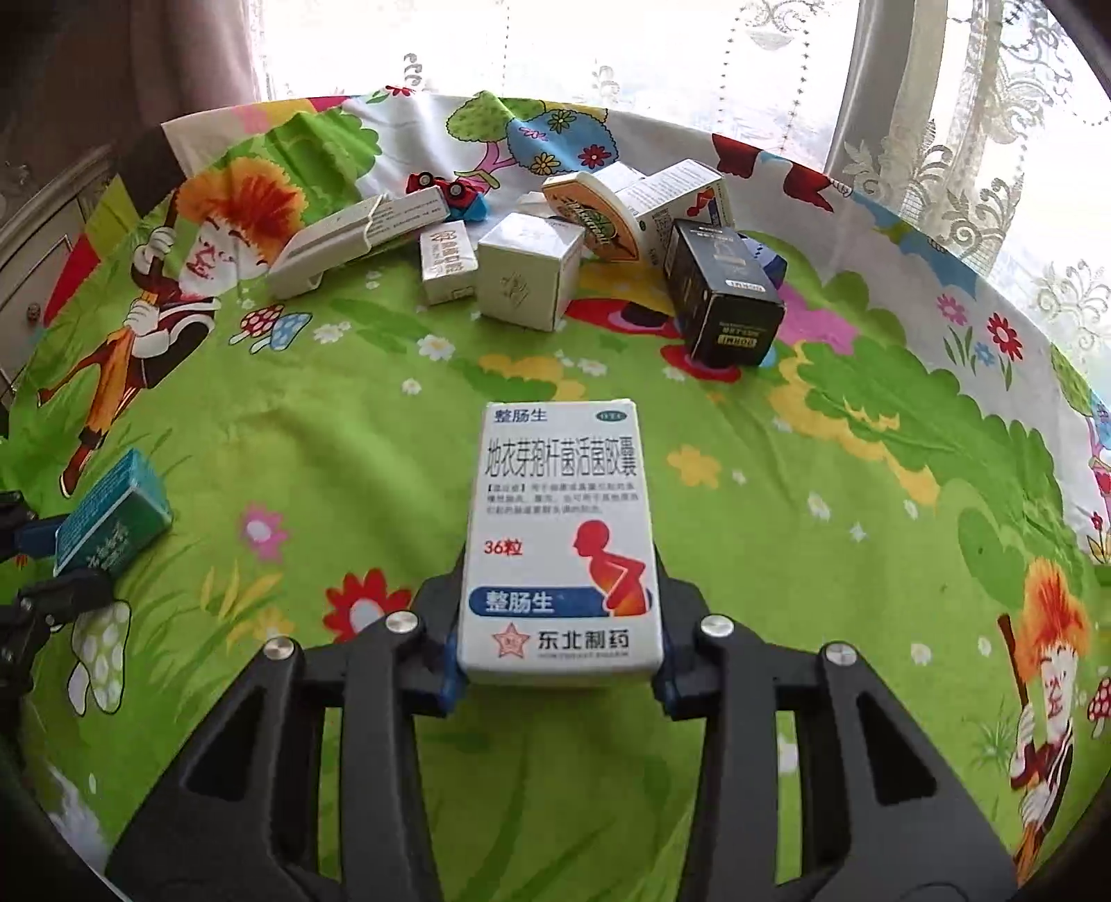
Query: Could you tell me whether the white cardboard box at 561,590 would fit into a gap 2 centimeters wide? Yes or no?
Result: No.
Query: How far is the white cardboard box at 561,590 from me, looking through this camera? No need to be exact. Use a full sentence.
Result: The range from the camera to the white cardboard box at 561,590 is 8 centimeters.
